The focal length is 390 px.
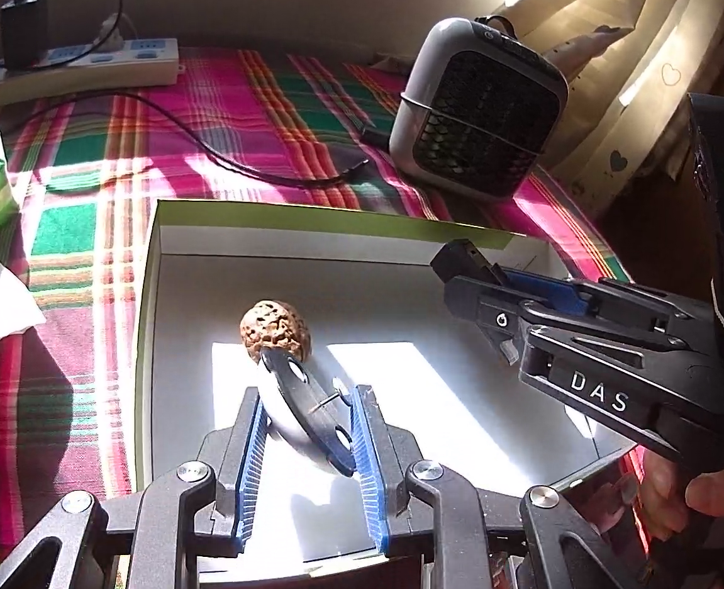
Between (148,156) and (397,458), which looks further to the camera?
(148,156)

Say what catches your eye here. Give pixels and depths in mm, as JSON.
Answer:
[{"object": "tilted black disc", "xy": [300, 395], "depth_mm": 105}, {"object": "walnut", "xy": [275, 329], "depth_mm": 141}]

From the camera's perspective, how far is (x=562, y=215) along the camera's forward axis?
378 mm

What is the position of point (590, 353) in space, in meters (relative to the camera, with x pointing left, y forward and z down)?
(-0.067, 0.097, 0.017)

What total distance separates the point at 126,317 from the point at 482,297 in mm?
155

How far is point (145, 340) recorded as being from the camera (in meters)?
0.120

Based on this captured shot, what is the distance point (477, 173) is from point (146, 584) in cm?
29.6

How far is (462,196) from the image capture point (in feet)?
0.985

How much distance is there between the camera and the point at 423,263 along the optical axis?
226 millimetres

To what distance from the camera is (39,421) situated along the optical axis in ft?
0.338

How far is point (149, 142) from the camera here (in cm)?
21.6

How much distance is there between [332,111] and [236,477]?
33.1cm

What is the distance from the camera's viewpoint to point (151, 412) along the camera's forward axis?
12.3 cm

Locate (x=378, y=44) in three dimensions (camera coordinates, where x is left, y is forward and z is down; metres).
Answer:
(-0.036, 0.488, -0.366)

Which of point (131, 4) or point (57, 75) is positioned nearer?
point (57, 75)

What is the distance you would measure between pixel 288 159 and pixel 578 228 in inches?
12.48

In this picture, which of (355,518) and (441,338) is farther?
(441,338)

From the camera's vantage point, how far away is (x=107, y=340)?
0.135 meters
